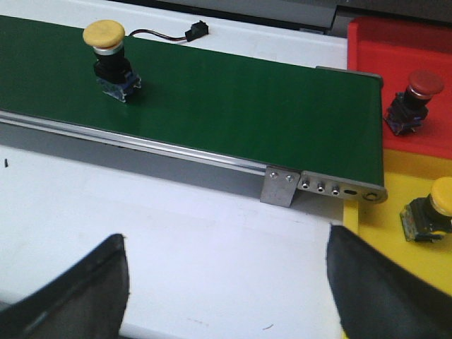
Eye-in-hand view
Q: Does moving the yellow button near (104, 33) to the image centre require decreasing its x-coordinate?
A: no
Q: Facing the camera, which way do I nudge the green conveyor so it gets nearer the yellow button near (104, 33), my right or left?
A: right
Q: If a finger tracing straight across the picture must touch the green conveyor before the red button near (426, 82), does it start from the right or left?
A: left
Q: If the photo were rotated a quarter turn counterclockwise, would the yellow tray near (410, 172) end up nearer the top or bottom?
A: top
